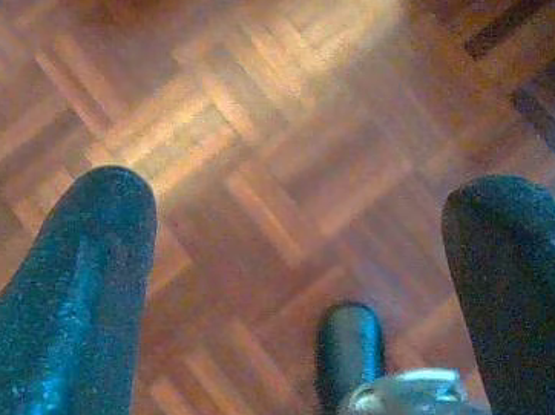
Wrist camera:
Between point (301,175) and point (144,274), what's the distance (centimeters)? around 59.9 centimeters
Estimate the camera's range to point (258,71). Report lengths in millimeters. around 692 millimeters
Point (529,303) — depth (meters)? around 0.076 meters
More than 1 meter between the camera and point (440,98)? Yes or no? no
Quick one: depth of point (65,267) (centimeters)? around 6.8 centimeters
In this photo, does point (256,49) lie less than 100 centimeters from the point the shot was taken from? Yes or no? yes
